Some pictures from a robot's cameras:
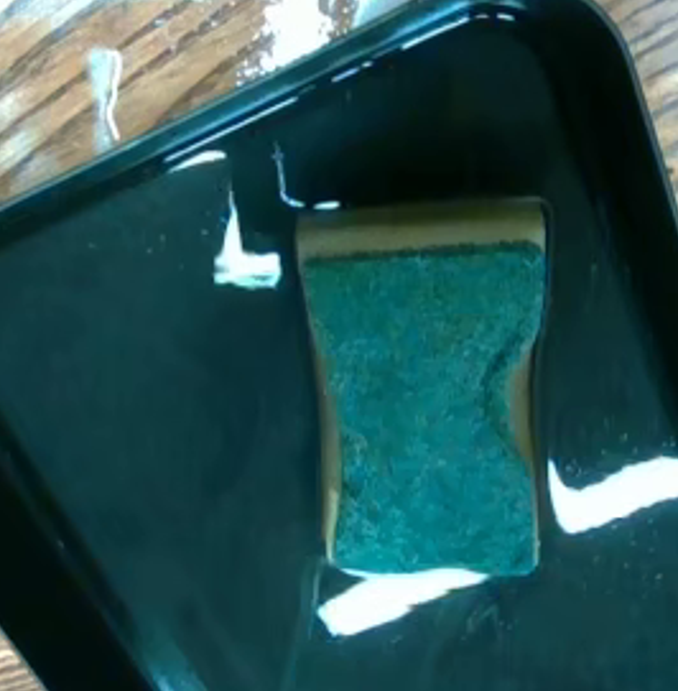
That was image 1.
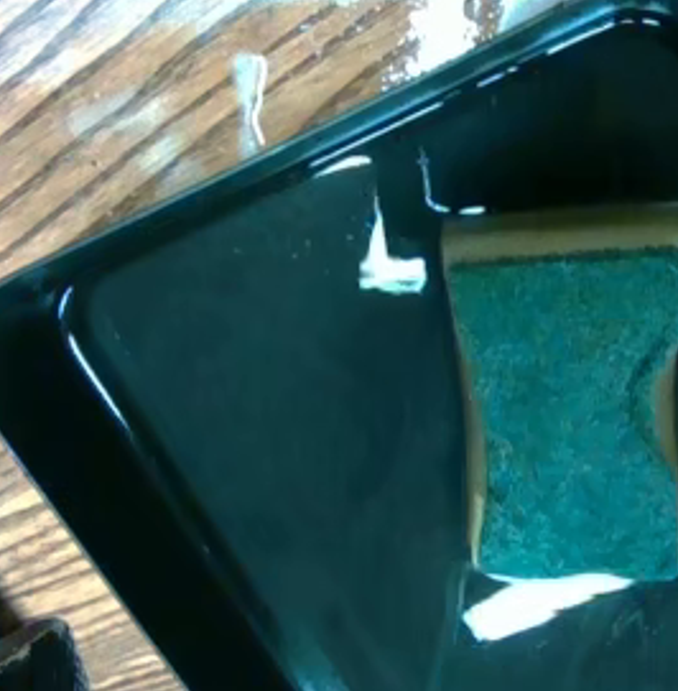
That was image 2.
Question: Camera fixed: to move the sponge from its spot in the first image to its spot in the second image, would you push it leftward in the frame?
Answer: no

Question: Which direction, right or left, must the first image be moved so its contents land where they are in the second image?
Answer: right

